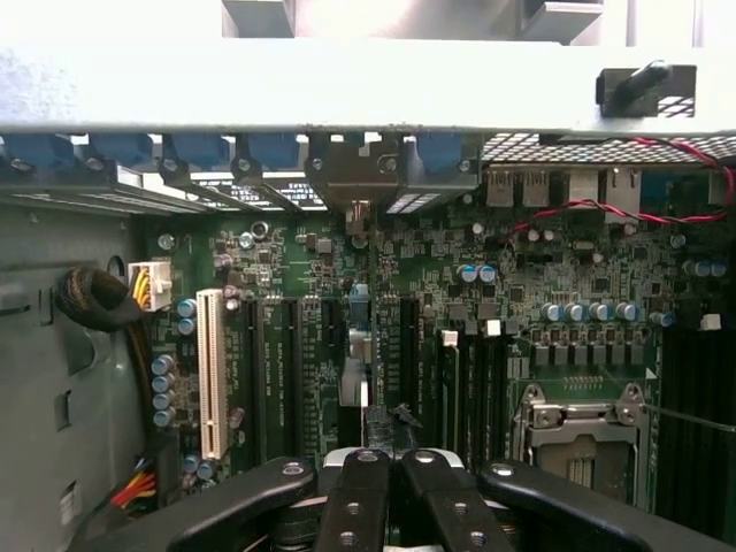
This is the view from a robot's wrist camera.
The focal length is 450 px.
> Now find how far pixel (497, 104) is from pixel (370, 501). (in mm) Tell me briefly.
The direct distance between pixel (370, 501) and pixel (497, 104) works out to 79 mm.
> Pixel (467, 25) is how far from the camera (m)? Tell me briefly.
Pixel (467, 25) has a depth from the camera of 0.245 m.
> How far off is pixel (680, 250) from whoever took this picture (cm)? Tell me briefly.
Relative to the camera, pixel (680, 250) sits at a depth of 24.1 cm.
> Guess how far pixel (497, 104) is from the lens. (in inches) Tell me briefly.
From where the picture was taken, pixel (497, 104) is about 3.3 in away.
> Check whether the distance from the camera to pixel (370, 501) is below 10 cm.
Yep.
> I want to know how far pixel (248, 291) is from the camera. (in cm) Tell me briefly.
The range from the camera to pixel (248, 291) is 23.6 cm.
